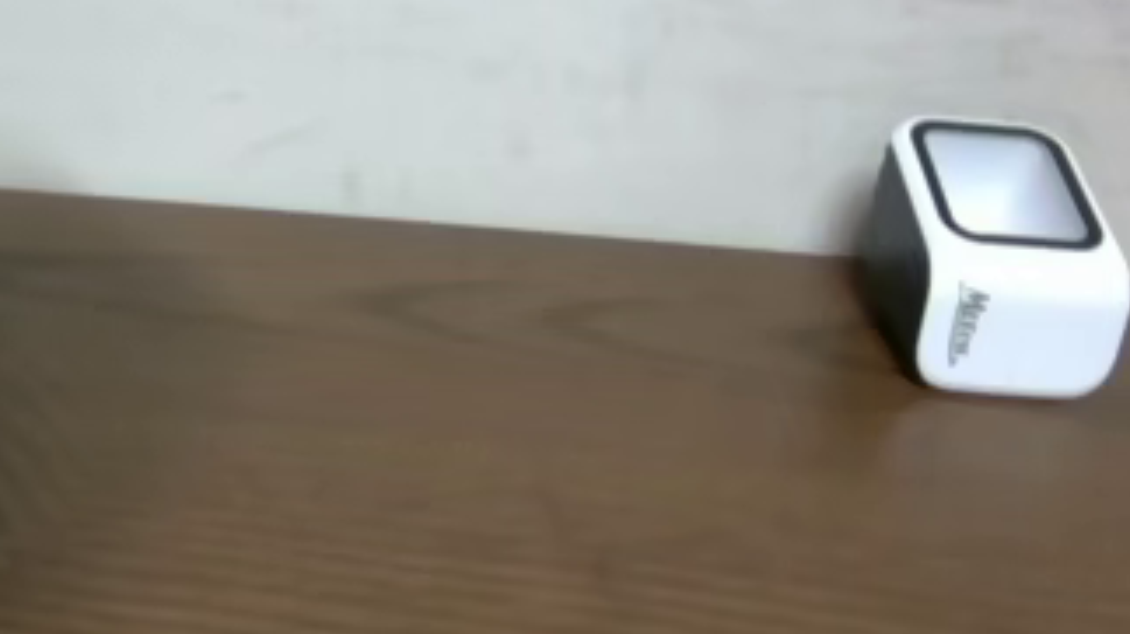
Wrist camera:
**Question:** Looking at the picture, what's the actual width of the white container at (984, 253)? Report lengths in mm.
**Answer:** About 122mm.

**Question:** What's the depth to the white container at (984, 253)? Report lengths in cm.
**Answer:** About 47.2cm.

